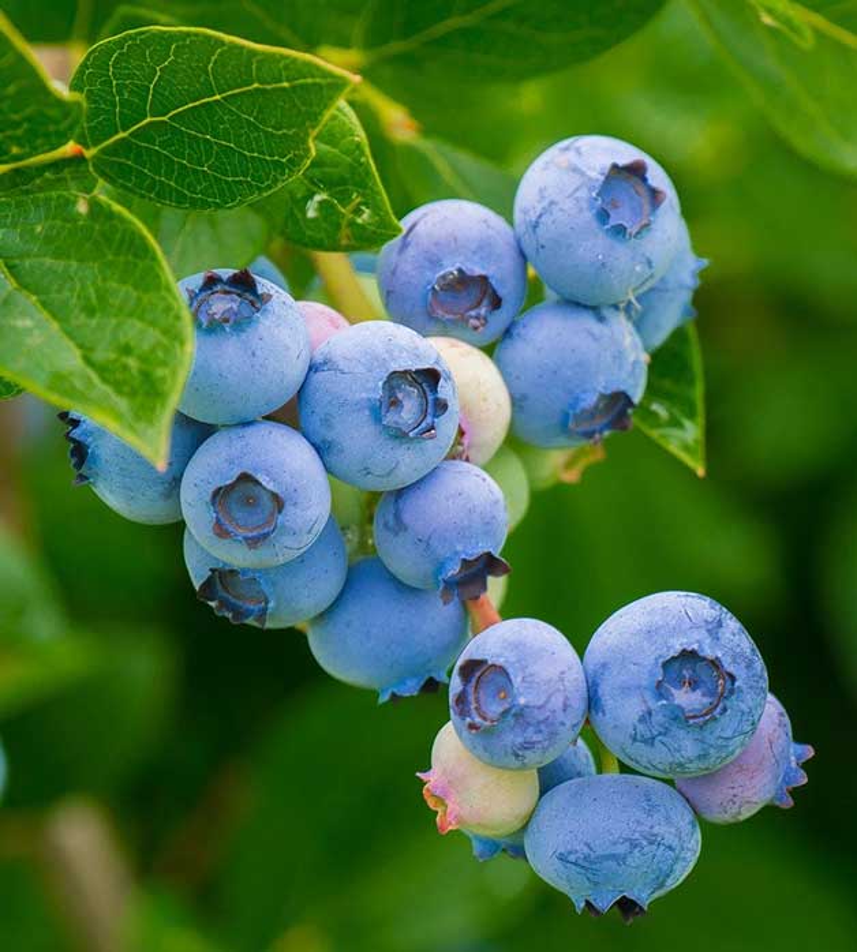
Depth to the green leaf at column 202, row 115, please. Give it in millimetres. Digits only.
170
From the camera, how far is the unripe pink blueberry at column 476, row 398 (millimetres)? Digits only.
183
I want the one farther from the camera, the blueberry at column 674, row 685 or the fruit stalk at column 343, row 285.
fruit stalk
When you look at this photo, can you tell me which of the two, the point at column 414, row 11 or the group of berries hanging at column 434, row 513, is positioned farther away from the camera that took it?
point at column 414, row 11
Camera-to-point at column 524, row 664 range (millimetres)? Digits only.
166
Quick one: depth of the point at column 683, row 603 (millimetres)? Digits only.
167
